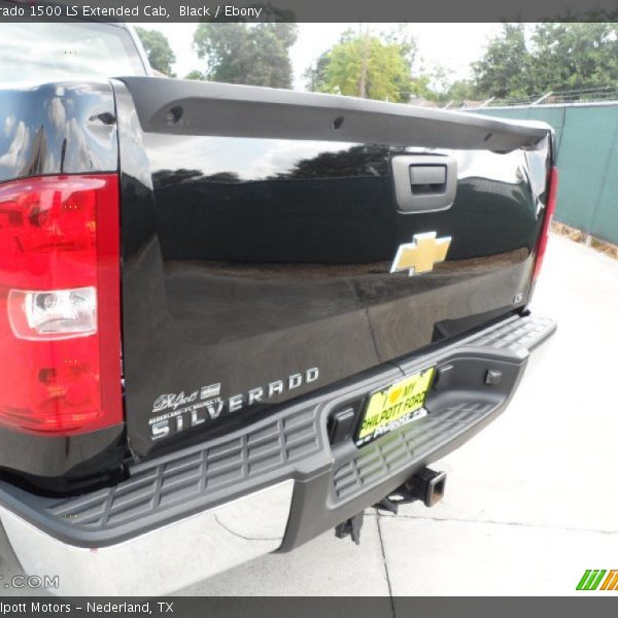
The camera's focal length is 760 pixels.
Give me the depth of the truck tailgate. 1.74 m
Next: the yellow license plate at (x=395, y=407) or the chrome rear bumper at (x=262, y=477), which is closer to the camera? The chrome rear bumper
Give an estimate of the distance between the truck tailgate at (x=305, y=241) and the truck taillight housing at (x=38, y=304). 0.62 m
